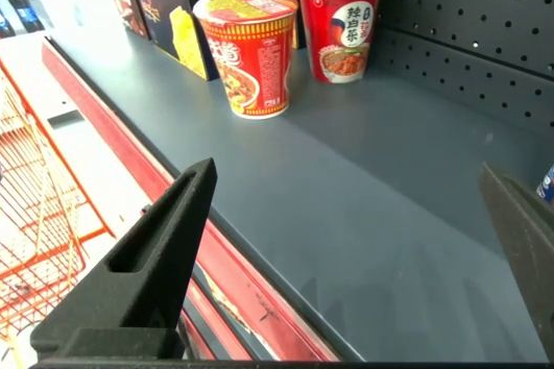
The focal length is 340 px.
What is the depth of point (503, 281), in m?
0.221
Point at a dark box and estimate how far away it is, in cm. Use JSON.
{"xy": [174, 28], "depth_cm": 41.6}
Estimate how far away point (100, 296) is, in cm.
7.0
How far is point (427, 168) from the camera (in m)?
0.293
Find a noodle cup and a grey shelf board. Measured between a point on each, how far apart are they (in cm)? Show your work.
Noodle cup: pixel (339, 14), depth ≈ 35.5 cm
Grey shelf board: pixel (348, 203), depth ≈ 26.7 cm
Gap in the image plane ≈ 19.1 cm
Depth gap = 35.5 - 26.7 = 8.8 cm
Straight-line distance = sqrt(gap in the image plane^2 + depth gap^2) = sqrt(19.1^2 + 8.8^2) = 21.0 cm
